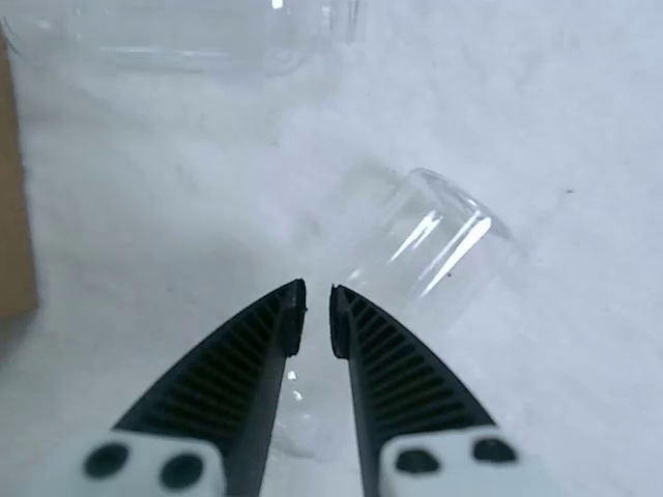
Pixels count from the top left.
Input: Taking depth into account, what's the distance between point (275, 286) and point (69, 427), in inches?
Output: From point (275, 286) to point (69, 427) it is 3.7 in.
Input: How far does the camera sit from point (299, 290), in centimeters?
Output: In this image, the depth of point (299, 290) is roughly 13.5 cm.
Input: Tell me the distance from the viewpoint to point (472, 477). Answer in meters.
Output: From the viewpoint of this photo, point (472, 477) is 0.072 m away.
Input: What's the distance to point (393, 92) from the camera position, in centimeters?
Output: The distance between the lens and point (393, 92) is 17.4 cm.
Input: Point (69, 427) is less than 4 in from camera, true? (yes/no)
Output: no
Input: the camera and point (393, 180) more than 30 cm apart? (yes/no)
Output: no
